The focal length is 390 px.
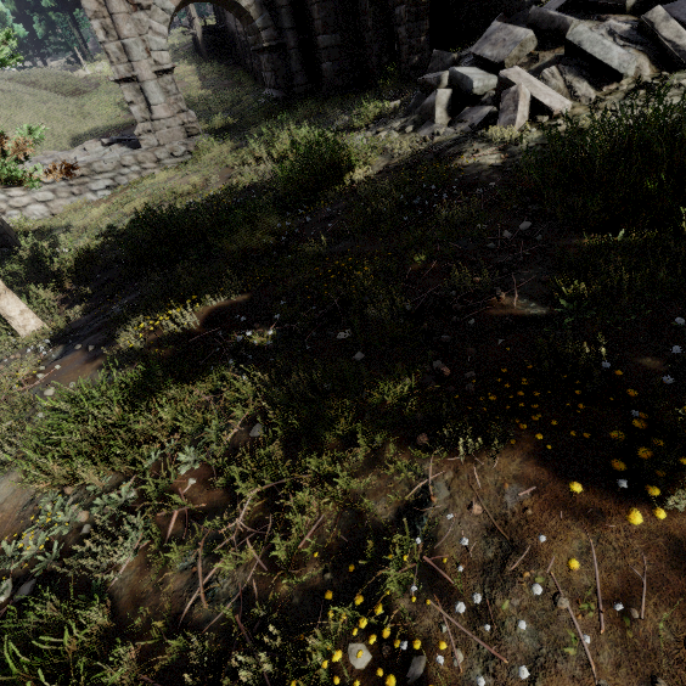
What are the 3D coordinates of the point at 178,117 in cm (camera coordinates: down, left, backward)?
(-878, 636, -1519)

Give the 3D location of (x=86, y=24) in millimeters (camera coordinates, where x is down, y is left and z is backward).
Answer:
(-33987, 27217, -41907)

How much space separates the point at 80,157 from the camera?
16197mm

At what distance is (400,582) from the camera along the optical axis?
5.68 ft

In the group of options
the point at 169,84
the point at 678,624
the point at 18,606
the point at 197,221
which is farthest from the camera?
the point at 169,84

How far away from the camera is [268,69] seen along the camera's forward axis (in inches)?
636

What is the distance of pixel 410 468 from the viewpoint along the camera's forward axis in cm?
217

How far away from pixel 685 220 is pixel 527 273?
3.80 feet

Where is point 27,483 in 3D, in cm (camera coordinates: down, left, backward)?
(106, 239, -306)

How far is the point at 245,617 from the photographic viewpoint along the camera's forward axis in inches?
76.8

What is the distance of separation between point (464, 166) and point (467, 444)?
14.2 ft

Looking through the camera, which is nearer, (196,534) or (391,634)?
(391,634)

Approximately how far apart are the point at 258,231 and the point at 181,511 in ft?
13.4

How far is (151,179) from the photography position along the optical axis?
13794mm

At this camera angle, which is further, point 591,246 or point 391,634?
point 591,246

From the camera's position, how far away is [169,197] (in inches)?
446

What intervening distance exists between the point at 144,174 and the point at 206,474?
15.3m

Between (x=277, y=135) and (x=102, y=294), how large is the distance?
6223 mm

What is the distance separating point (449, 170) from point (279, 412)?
3.87 m

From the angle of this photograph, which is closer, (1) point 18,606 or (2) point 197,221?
(1) point 18,606

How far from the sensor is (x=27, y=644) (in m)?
2.13

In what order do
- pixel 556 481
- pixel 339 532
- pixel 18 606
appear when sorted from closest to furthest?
1. pixel 556 481
2. pixel 339 532
3. pixel 18 606

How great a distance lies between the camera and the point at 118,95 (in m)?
25.6
